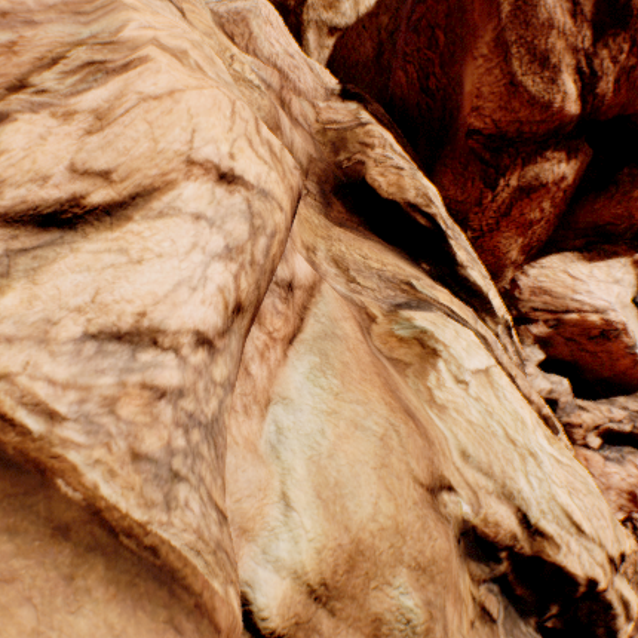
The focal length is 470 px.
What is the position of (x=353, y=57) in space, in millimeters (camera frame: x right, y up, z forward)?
(1556, 12424, 22206)

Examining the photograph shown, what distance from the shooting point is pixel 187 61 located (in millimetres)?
5470

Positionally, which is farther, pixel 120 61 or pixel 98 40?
pixel 98 40

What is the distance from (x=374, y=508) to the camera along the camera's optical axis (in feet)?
18.1

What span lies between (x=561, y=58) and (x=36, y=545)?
45.5ft

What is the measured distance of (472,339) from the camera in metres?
8.69

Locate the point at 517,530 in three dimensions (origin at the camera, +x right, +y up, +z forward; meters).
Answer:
(2.75, -2.99, 7.31)

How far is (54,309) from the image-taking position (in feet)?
14.5

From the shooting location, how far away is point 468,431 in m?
7.39

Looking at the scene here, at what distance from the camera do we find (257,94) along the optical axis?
37.7 ft

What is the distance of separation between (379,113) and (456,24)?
10.2 ft

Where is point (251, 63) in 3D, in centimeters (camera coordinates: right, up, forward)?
(-186, 695, 1239)

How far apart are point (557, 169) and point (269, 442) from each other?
1136cm

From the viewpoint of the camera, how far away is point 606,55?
11.5m

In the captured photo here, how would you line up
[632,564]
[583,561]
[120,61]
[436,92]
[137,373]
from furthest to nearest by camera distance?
[436,92]
[632,564]
[583,561]
[120,61]
[137,373]

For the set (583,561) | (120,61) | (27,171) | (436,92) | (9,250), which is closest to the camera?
(9,250)

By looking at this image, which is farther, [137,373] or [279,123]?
[279,123]

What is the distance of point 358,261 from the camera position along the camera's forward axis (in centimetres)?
1008

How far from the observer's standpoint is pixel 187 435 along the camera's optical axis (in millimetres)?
4061

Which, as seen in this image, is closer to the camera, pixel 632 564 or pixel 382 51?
pixel 632 564

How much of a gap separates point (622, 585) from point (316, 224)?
849cm

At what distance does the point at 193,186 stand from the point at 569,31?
11.2 meters

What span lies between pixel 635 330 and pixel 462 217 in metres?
5.13
